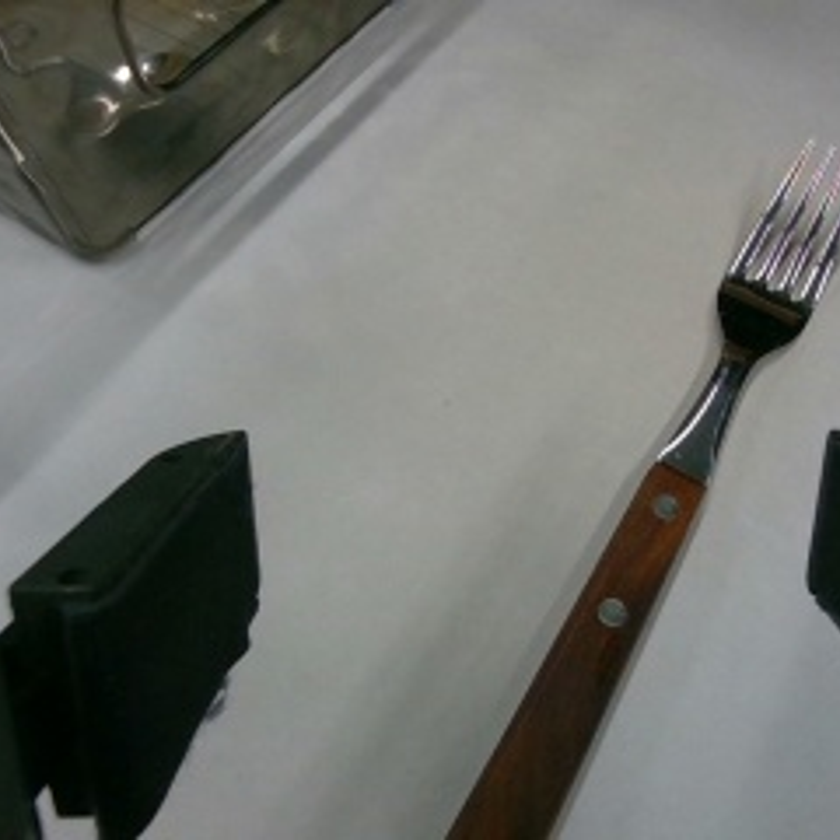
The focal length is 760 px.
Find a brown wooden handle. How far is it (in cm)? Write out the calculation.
Position in the image: (516, 803)
Opposite edges: (550, 647), (618, 684)
Apparent span = √((618 − 550)² + (684 − 647)²) = 77 px
True span ≈ 1.5 cm
Distance from the camera = focal length × true span / apparent span = 760 × 1.5 / 77 = 14.8 cm
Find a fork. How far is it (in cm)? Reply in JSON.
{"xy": [778, 274], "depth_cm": 20.8}
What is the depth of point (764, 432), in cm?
18.6
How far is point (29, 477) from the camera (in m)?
0.18
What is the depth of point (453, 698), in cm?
15.6
